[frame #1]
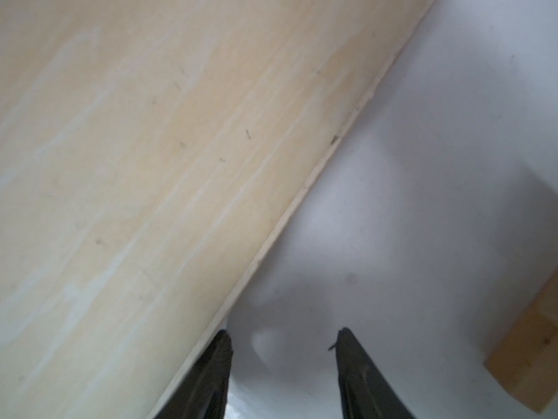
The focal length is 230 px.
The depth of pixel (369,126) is 4.1 inches.
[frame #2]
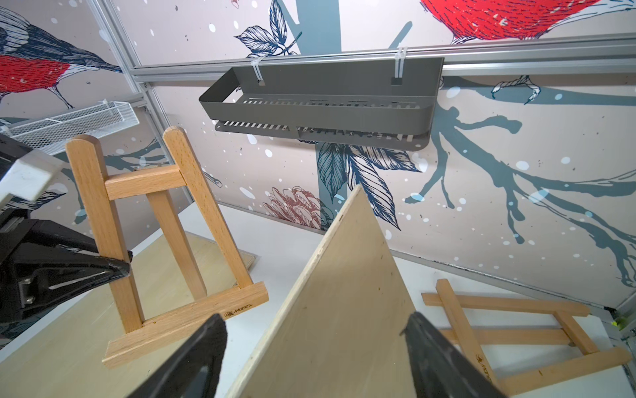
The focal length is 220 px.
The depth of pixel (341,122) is 12.2 inches.
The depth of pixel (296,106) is 12.8 inches.
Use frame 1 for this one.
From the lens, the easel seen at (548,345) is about 3.7 inches away.
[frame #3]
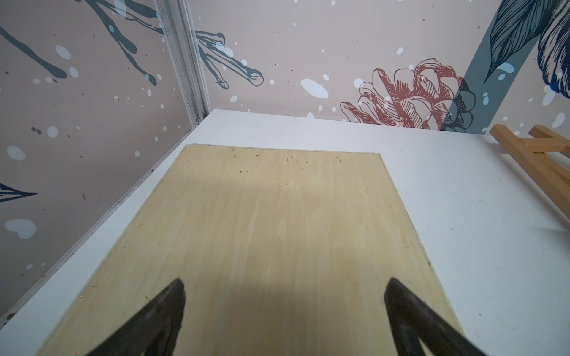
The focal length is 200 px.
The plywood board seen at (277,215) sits 8.8 inches from the camera.
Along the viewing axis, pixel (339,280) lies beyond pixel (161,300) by 3.8 inches.
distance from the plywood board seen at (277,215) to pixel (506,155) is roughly 16.2 inches
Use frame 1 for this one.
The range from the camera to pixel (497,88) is 4.4 inches.
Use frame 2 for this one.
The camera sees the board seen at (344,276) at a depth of 8.1 inches.
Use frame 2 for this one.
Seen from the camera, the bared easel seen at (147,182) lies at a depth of 8.8 inches.
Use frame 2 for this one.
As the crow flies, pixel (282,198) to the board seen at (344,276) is 20.8 inches.
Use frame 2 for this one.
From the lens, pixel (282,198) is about 28.1 inches away.
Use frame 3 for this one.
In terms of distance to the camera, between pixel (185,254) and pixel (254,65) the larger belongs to pixel (254,65).
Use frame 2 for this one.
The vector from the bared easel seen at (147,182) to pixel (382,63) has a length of 13.9 inches.
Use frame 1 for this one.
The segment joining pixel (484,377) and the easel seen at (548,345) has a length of 1.3 inches.
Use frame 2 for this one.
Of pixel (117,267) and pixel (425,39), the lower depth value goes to pixel (117,267).
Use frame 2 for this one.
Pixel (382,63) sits 13.8 inches from the camera.
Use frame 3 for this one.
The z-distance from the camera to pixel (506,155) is 13.5 inches.
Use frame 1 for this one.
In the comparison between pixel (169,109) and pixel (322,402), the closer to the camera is pixel (169,109).
